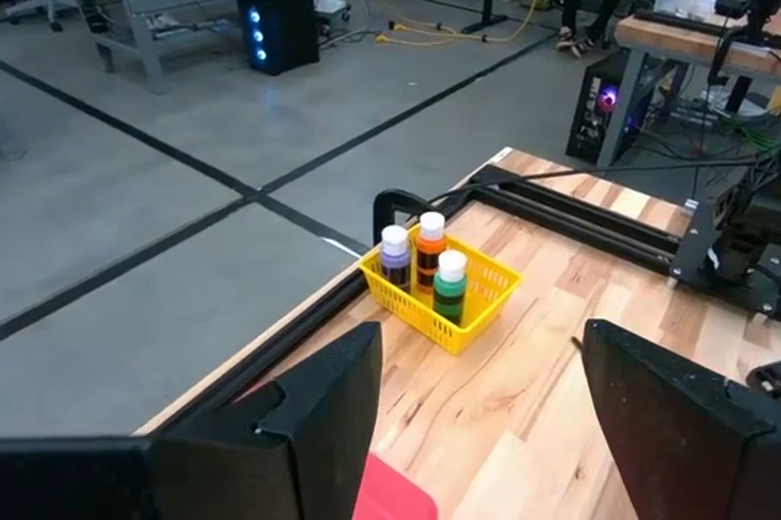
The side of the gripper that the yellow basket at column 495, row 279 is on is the right.
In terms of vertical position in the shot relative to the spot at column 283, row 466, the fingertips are further up.
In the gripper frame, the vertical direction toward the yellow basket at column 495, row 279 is down.
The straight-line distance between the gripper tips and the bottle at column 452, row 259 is 14.5in.
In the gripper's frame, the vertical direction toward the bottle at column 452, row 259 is down.
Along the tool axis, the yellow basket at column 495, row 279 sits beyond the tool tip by 16.3in.
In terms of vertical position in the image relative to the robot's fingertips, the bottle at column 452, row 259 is further up.
